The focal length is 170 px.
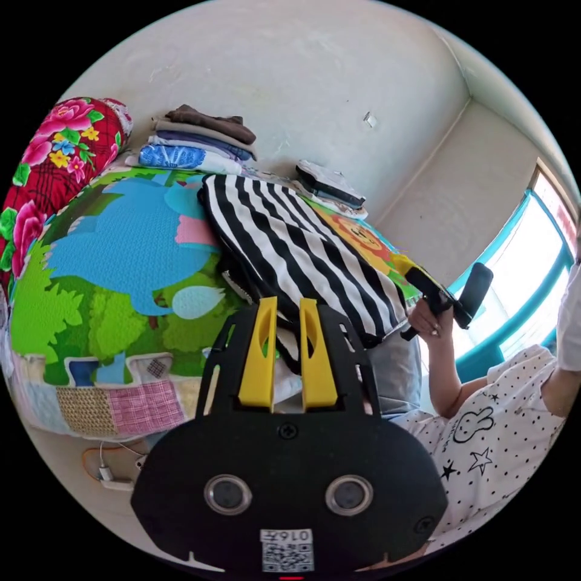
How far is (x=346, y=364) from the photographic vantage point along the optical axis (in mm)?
73

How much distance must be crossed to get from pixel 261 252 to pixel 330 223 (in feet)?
1.618

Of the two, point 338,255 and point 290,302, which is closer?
point 290,302

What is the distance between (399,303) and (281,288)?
1.043 feet

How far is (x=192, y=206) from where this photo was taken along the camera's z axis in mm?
312

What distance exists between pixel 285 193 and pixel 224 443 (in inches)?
29.95

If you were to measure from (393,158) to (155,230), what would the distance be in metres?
1.905

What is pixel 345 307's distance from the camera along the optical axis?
11.83 inches

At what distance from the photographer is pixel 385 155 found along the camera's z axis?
3.497ft

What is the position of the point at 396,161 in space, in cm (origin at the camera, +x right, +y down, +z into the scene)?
(99.9, -130.3, 115.7)

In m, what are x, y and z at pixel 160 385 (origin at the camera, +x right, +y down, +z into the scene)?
(-0.141, 0.094, 0.132)

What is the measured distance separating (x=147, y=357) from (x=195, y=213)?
0.965 ft

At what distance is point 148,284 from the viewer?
16.6 cm

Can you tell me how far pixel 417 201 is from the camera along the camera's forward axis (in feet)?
4.842

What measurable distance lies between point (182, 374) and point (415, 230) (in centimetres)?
224.2

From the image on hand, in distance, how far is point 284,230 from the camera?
0.384 m

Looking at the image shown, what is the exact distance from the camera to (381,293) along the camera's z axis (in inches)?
14.96

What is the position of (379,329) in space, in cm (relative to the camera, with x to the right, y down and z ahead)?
(17.0, 6.5, 30.8)

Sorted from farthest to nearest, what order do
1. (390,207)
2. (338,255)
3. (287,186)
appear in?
(390,207), (287,186), (338,255)

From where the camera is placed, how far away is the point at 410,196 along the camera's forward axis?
4.975 ft

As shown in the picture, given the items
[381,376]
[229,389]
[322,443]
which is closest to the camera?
[322,443]

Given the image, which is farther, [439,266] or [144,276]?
[439,266]

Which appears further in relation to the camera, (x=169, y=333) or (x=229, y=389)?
(x=169, y=333)
